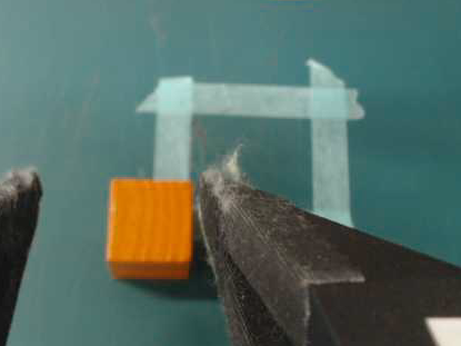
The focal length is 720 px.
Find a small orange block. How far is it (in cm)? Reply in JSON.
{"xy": [149, 246], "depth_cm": 21.0}
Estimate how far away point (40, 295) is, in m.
0.23
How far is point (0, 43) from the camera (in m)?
0.26
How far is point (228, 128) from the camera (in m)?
0.25
